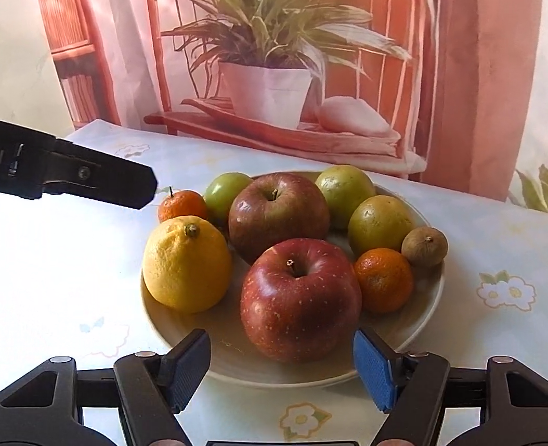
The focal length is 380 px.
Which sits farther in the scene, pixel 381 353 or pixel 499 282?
pixel 499 282

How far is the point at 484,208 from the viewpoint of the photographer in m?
0.31

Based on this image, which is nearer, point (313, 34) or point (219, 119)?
point (313, 34)

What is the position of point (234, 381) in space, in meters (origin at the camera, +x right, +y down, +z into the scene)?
(-0.019, 0.075, 0.173)

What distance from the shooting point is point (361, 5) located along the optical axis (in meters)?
0.37

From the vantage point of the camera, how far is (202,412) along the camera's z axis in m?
0.19

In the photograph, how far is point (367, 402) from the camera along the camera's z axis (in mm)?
184

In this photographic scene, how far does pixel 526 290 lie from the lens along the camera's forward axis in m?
0.23

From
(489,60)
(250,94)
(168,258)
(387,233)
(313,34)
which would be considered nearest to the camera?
(168,258)

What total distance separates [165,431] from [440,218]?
29.1cm

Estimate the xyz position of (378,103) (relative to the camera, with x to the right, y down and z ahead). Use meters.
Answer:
(0.122, -0.141, 0.430)

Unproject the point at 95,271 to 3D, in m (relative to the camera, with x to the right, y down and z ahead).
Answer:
(-0.142, 0.037, 0.286)

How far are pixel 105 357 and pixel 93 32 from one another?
0.59 metres

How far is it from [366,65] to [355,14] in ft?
0.20

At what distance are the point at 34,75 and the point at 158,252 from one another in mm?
941

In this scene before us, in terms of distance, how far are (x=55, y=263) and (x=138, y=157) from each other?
0.18 metres

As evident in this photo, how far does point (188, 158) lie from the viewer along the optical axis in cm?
42.6

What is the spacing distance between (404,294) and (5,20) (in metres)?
1.06

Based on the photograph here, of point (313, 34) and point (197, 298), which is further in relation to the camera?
point (313, 34)

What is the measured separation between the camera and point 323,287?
6.79 inches

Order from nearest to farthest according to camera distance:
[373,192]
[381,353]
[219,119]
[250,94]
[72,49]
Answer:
1. [381,353]
2. [373,192]
3. [250,94]
4. [219,119]
5. [72,49]

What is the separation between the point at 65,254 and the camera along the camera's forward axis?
30.8cm

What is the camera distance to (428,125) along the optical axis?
41.9 centimetres
